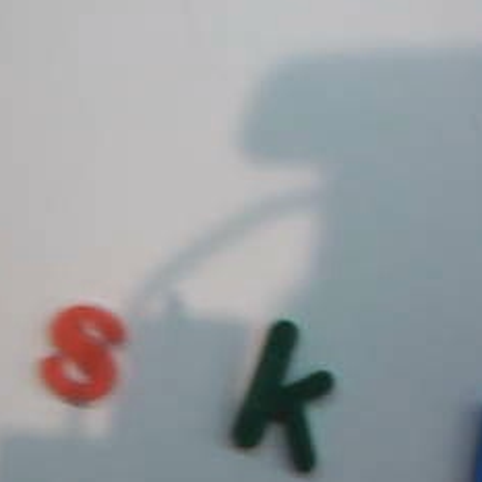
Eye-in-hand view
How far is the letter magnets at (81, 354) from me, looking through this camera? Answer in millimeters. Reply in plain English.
The camera sees the letter magnets at (81, 354) at a depth of 241 mm.
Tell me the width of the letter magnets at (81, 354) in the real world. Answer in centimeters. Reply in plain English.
To grasp the letter magnets at (81, 354), the gripper must open about 1.7 cm.
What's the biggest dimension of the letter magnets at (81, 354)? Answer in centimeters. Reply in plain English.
Judging from the image, the letter magnets at (81, 354) is about 2.6 cm long.
